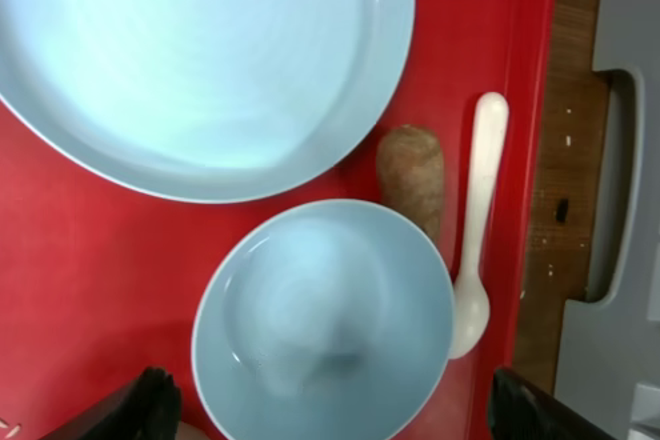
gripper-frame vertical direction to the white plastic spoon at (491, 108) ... up
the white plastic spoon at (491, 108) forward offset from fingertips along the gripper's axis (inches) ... 7.0
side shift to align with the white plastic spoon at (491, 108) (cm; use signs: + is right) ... 8.9
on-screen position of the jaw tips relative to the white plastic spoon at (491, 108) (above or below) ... below
